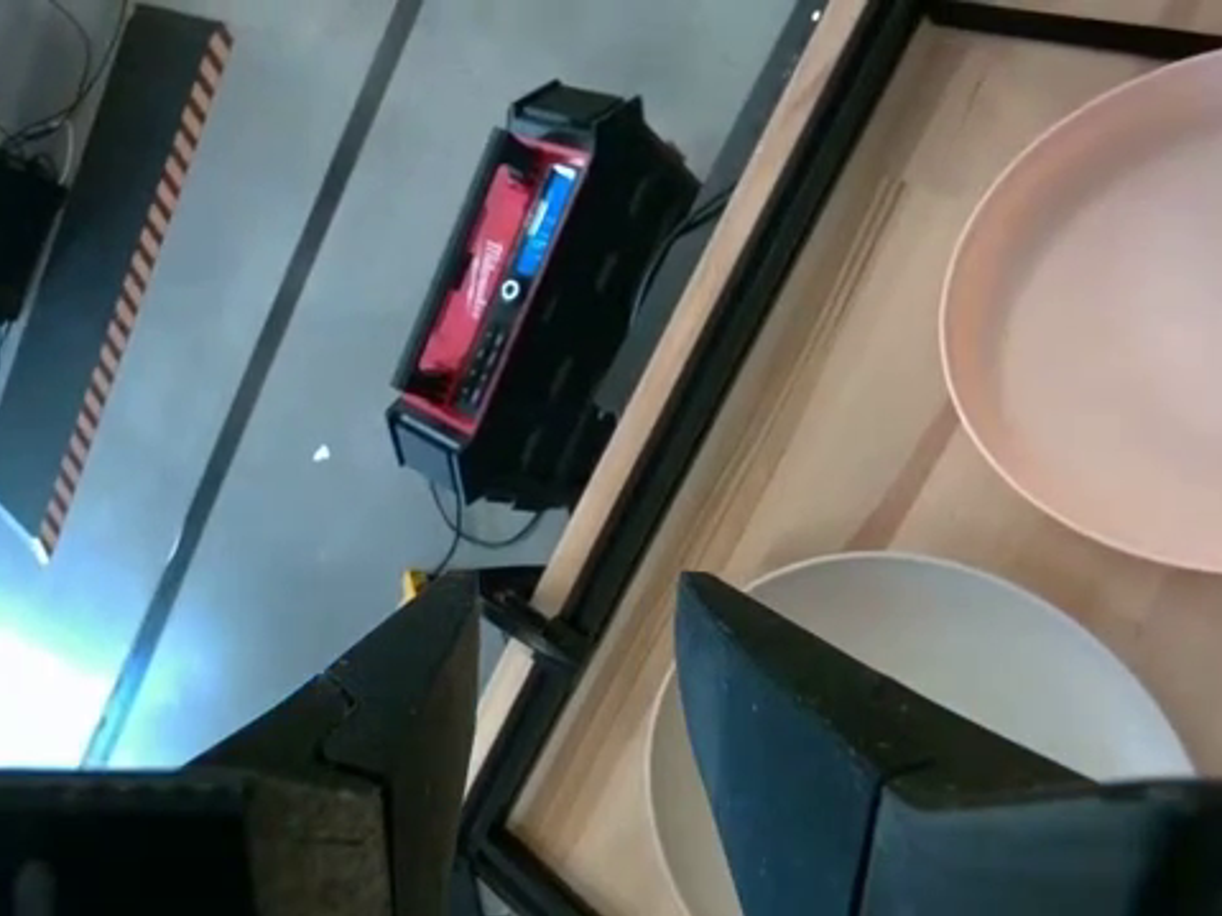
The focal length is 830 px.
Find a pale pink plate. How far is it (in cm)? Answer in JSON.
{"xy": [1133, 284], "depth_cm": 31.6}
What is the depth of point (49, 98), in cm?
253.6
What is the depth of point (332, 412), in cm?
175.7
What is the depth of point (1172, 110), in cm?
31.0
